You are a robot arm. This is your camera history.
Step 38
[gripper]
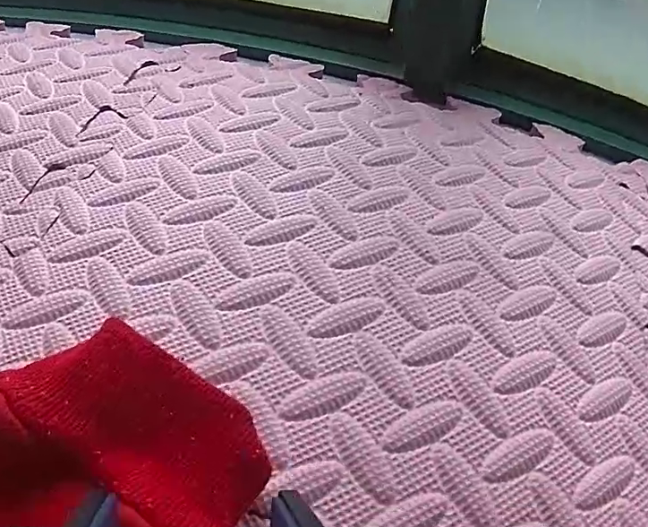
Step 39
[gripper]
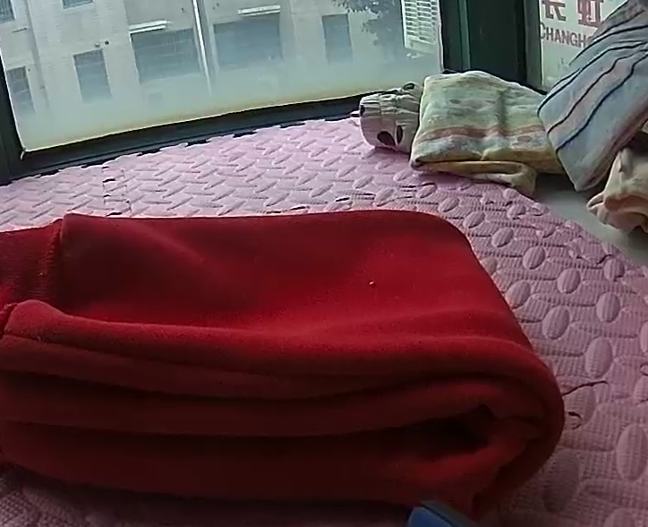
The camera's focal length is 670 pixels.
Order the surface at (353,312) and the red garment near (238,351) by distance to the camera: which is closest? red garment near (238,351)
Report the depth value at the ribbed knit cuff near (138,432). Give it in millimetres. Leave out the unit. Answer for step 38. 147
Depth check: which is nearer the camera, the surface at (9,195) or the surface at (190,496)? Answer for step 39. surface at (190,496)
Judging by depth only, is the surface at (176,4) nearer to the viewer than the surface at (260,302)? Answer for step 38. no
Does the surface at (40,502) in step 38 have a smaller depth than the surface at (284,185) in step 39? yes
